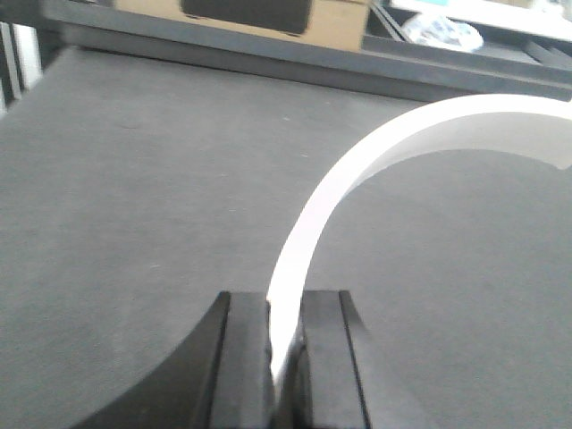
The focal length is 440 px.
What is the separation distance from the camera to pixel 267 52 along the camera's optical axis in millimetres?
861

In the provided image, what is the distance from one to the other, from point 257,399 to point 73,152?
22.45 inches

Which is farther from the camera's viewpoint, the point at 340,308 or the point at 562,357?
the point at 562,357

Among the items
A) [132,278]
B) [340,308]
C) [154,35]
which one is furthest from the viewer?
[154,35]

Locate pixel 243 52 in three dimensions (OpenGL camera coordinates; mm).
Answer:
(-61, 276, -862)

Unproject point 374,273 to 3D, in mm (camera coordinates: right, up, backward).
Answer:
(110, -87, -493)

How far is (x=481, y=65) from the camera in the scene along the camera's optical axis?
1.16m

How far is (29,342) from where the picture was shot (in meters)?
0.36

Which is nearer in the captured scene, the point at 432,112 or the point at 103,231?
the point at 432,112

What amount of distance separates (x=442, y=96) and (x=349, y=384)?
951mm

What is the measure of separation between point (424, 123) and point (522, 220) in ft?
1.92

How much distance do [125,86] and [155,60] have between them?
0.14 meters

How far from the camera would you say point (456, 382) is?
1.304 feet

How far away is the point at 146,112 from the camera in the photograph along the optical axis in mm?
699

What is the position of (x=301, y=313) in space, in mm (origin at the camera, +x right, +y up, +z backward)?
(6, -26, -99)

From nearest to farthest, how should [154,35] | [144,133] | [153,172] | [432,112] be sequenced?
[432,112] < [153,172] < [144,133] < [154,35]

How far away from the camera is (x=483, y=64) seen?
116.4 centimetres

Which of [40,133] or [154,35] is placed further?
[154,35]

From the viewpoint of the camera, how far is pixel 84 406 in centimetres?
32.4

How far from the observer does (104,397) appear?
33.2 cm

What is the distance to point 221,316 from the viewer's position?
9.7 cm

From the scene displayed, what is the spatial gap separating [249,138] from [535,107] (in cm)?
55.7

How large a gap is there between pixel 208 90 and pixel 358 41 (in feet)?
1.06
